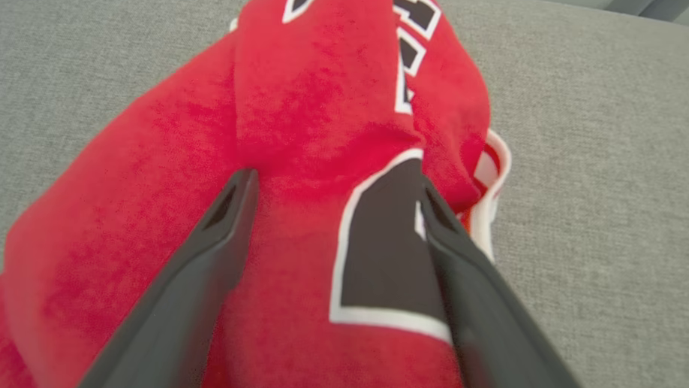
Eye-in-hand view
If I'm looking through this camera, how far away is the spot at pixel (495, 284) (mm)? Approximately 76 mm.
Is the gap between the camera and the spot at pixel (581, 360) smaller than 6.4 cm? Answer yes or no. No.
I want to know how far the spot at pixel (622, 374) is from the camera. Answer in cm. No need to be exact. Estimated at 13 cm.
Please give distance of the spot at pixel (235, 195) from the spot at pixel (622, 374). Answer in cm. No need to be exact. It comes to 14 cm.
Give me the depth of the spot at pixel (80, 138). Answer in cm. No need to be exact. About 14 cm.
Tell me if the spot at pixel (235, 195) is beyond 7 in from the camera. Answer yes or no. No.
